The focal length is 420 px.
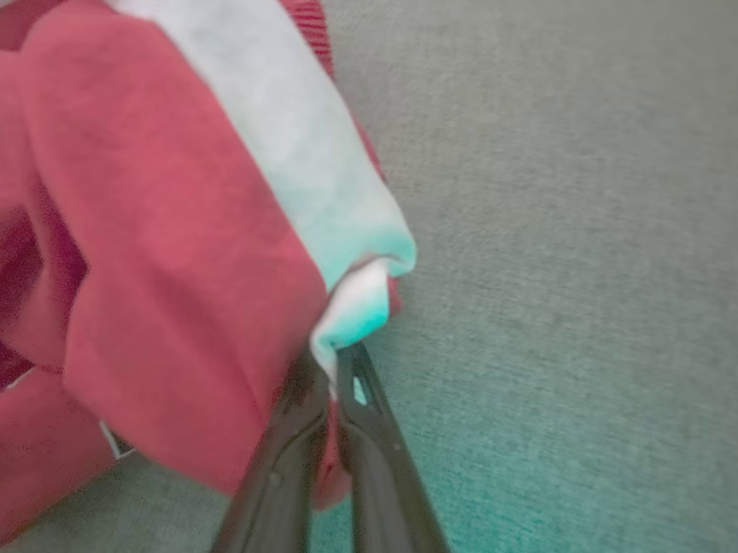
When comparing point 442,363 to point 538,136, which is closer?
point 442,363

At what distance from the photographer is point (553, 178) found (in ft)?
0.510

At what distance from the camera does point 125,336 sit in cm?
7.7

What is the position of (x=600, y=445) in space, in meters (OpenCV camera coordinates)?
(0.061, 0.045, 0.113)

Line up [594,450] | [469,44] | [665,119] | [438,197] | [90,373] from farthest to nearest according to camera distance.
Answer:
[469,44] → [665,119] → [438,197] → [594,450] → [90,373]

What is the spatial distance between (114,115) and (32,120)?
0.054ft

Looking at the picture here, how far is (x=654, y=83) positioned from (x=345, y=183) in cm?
16.1

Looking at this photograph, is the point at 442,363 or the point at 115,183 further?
the point at 442,363

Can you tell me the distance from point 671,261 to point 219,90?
140mm

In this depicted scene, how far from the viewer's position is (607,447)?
0.369 ft

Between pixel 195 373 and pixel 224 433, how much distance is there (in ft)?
0.046

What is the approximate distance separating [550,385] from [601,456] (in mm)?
22

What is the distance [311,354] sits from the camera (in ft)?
0.284

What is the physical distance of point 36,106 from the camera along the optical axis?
82mm

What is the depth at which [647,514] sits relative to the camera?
4.15 inches

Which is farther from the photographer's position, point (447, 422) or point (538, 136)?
point (538, 136)

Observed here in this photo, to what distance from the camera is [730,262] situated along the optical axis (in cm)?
14.0

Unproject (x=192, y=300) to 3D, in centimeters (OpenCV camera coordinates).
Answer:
(-3.4, 0.5, 7.8)

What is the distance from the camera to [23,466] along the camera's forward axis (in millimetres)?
83

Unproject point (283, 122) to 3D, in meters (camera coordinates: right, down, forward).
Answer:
(-0.019, -0.033, 0.093)

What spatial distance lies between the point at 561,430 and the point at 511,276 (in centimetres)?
4.7

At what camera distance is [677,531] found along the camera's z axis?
4.08 inches

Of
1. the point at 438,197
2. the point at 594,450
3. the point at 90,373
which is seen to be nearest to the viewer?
the point at 90,373
